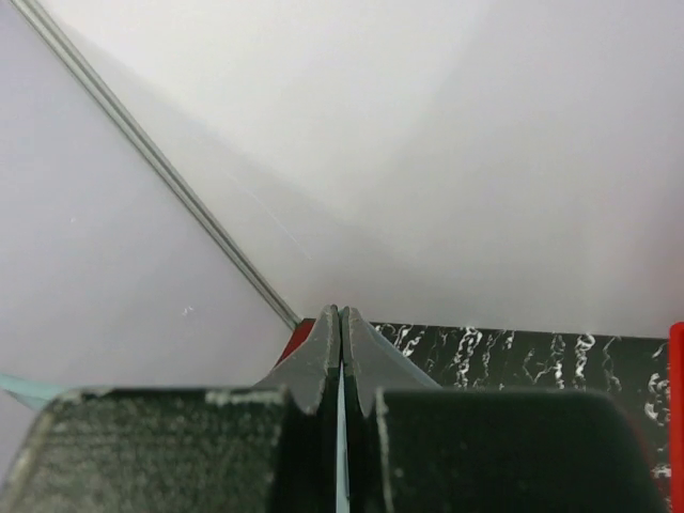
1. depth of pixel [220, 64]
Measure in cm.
approximately 66.0 centimeters
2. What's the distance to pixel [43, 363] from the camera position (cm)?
approximately 76.5 centimeters
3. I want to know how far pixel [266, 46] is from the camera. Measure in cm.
approximately 60.1 centimeters
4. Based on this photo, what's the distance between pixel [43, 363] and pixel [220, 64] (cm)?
approximately 62.7 centimeters
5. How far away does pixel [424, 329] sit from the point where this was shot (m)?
approximately 0.961 meters
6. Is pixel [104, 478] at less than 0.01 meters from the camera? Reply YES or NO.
NO
